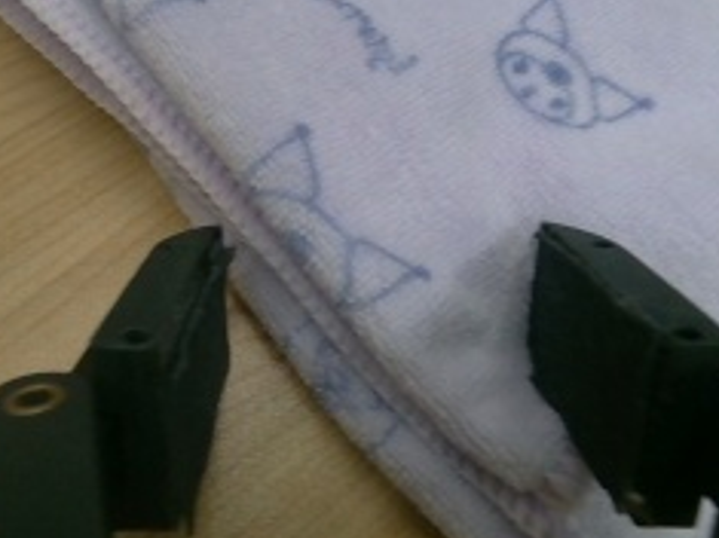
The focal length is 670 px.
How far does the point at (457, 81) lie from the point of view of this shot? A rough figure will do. 102 mm
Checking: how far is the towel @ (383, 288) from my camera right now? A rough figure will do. 94 mm
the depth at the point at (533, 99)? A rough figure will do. 99 mm
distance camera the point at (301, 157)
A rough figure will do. 98 mm
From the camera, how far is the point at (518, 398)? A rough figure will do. 86 mm
